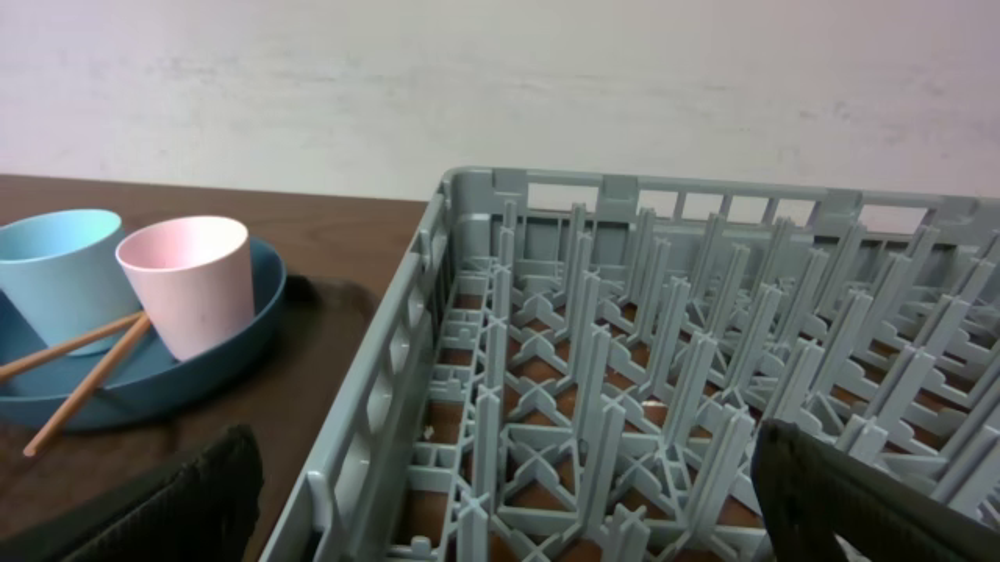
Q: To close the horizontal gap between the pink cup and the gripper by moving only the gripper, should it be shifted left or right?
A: left
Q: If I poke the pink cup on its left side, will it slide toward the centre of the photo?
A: yes
